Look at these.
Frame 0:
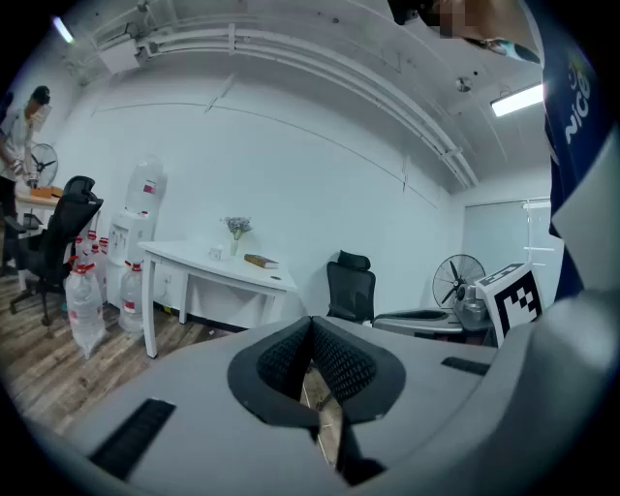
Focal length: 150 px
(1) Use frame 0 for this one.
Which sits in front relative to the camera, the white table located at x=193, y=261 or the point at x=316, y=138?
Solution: The white table located at x=193, y=261
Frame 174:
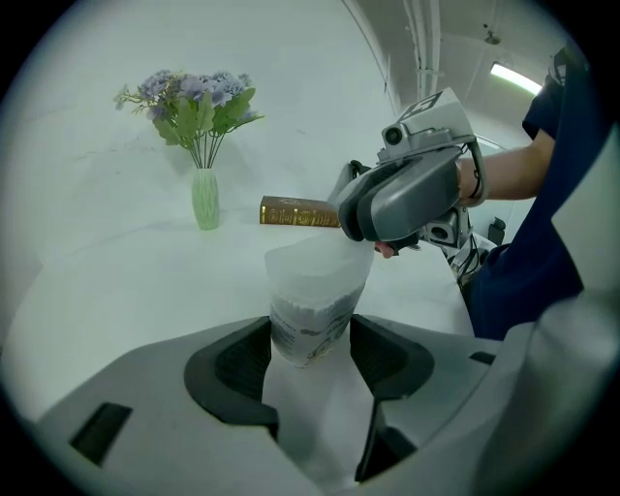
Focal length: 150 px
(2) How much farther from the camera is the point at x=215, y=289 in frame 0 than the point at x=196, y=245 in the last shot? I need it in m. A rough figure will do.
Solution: 1.0 m
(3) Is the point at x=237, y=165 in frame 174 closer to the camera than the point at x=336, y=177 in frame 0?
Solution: Yes
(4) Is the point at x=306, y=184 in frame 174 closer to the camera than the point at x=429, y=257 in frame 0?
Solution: Yes
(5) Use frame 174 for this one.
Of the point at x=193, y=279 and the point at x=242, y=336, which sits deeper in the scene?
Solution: The point at x=193, y=279
